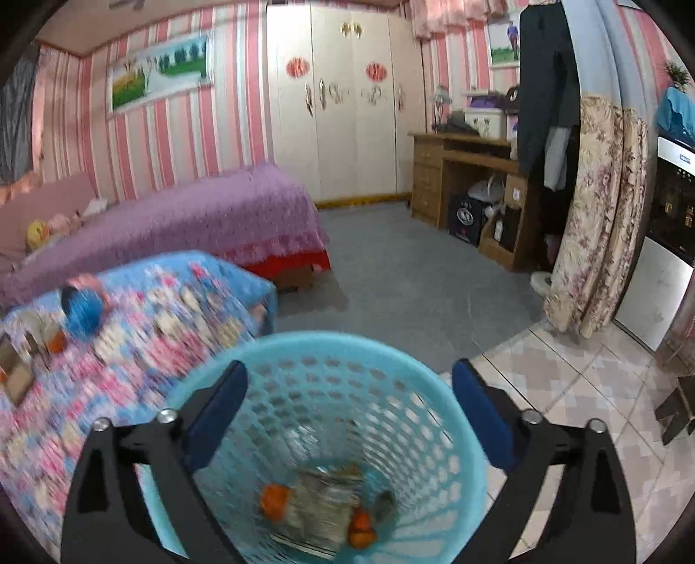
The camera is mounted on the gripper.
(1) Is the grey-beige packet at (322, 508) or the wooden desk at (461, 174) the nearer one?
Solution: the grey-beige packet
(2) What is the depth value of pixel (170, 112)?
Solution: 1.90 m
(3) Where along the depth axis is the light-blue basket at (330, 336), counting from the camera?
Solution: 0.25 m
